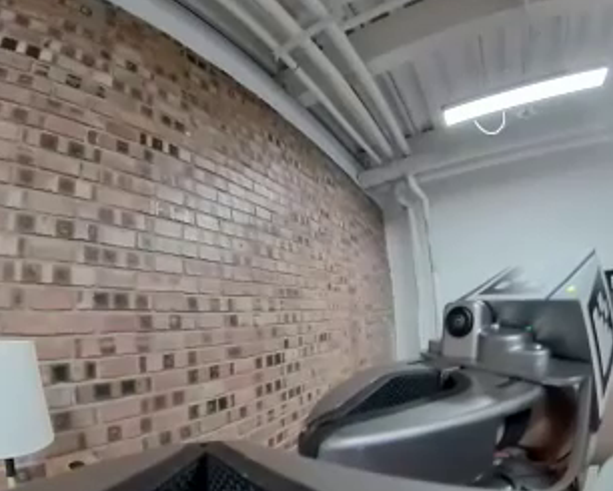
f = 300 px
Operator: I need to know which is nearer the camera, point x=313, y=201 or the lamp at x=9, y=397.
Robot: the lamp at x=9, y=397
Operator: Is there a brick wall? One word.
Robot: Yes
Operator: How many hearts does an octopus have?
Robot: An octopus has three hearts.
Operator: is the camera less than 0.6 m away from point x=207, y=103
(yes/no)
Robot: no
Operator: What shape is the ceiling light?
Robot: A long, thin bar
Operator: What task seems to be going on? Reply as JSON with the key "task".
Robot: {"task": "unclear; no object is visibly being handled"}
Operator: Figure out the depth difference between point x=371, y=65 and the closer point x=195, y=149
Robot: 0.78 m
